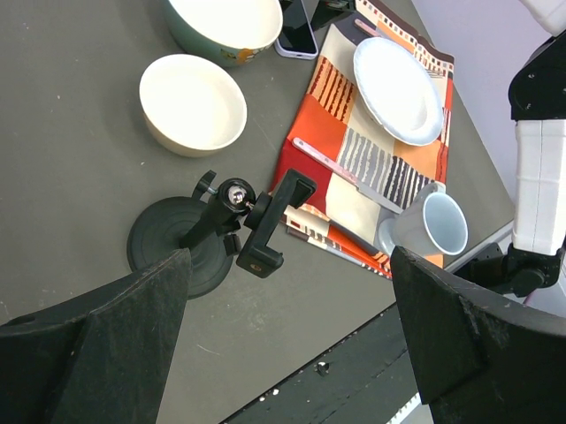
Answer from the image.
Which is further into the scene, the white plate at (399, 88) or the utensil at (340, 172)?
the white plate
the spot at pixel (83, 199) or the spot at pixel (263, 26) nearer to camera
the spot at pixel (83, 199)
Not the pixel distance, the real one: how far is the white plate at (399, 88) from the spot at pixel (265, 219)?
about 51.6 cm
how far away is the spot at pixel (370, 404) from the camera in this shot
about 42.7 cm
